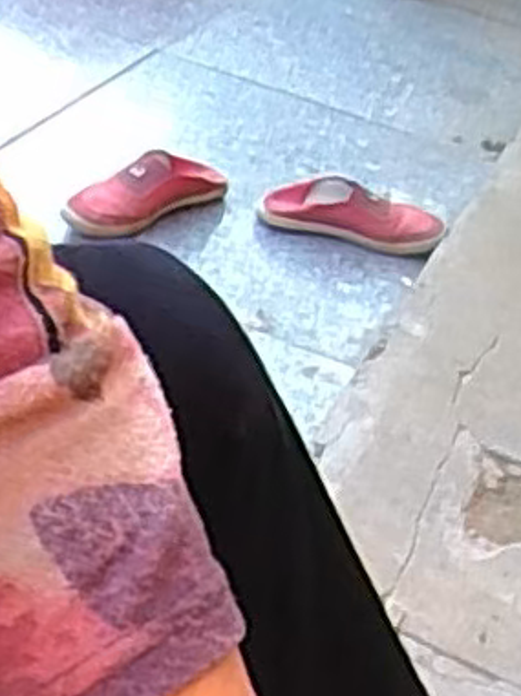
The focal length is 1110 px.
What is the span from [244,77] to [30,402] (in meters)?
1.677

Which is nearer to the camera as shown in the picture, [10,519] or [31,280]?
[10,519]

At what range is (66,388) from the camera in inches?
11.79

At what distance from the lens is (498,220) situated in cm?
145.5

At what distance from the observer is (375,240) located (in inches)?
57.03

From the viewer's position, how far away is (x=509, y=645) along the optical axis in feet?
2.835

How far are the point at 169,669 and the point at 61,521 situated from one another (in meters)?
0.046

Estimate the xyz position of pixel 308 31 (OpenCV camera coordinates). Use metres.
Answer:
(0.091, -0.601, 2.096)

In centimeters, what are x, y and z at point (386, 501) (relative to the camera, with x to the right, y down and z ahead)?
(11.3, 13.7, 99.3)

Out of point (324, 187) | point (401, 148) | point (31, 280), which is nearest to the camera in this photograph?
point (31, 280)

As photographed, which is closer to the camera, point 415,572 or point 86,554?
point 86,554

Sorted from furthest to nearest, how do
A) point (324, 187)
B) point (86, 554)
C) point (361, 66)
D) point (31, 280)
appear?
point (361, 66)
point (324, 187)
point (31, 280)
point (86, 554)

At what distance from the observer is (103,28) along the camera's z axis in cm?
193.9

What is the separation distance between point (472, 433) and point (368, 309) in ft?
1.078

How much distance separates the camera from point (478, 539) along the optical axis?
96.6 cm

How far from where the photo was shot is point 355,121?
183.1 centimetres

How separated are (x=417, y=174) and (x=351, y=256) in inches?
12.38

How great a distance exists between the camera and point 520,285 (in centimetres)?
132.1

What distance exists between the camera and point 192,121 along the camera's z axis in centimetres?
174.1

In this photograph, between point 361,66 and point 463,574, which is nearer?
point 463,574

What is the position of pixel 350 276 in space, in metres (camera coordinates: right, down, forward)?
(0.116, -0.093, 1.430)

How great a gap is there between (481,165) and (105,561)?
153.1cm

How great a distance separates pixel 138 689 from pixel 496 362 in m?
0.949
